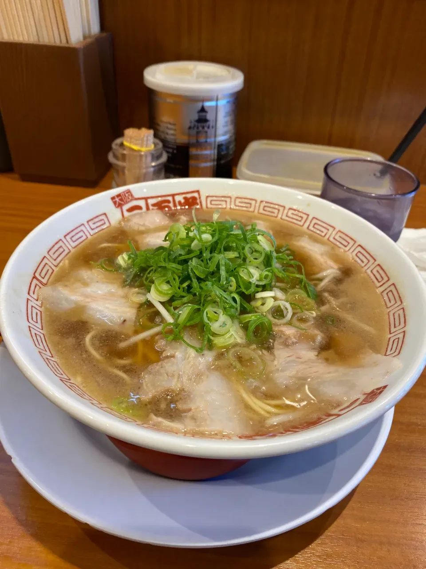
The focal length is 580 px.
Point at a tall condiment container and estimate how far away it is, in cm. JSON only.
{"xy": [195, 116], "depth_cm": 43.6}
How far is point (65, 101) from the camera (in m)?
0.439
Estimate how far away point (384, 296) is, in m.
0.326
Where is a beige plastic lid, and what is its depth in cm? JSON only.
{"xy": [291, 163], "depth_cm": 50.4}
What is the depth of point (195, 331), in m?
0.305
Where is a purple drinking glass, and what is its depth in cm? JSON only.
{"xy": [372, 191], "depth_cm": 44.0}
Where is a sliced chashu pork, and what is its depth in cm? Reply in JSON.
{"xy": [328, 374], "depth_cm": 29.1}
